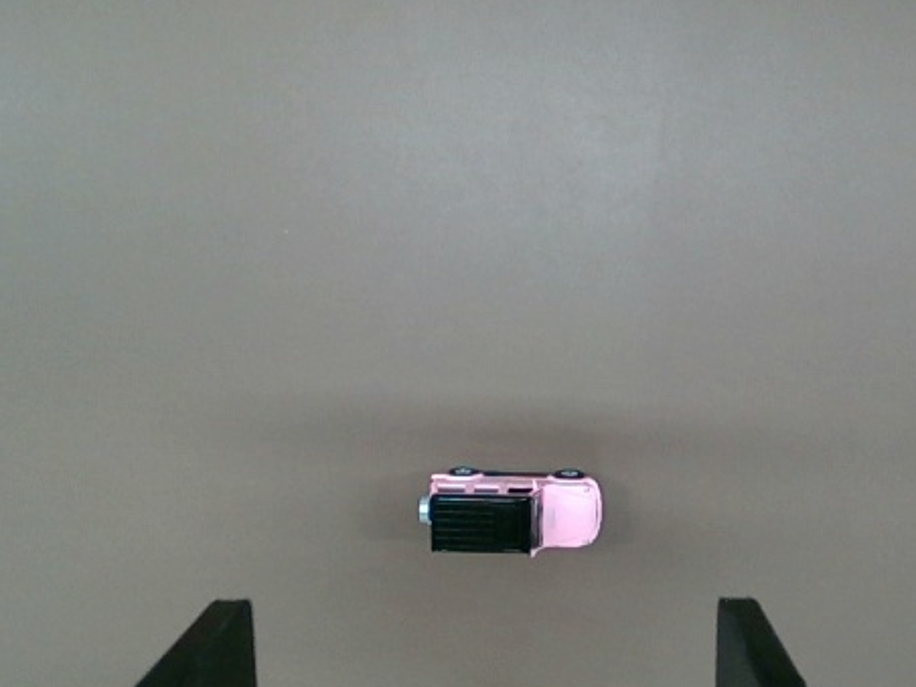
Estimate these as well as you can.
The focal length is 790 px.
What is the current distance between the fingertips and the pink jeep toy seen at [515, 515]? (in inches)
=> About 15.4 inches.
